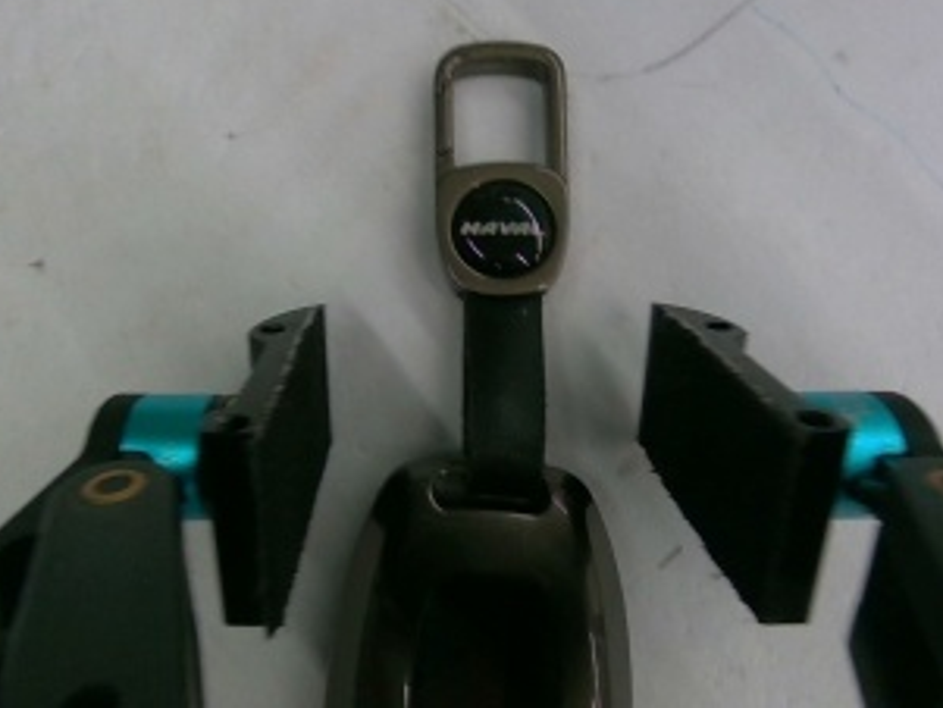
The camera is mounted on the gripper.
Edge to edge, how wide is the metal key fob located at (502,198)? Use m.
0.020 meters.
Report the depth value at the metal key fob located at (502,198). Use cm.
10.0 centimeters.
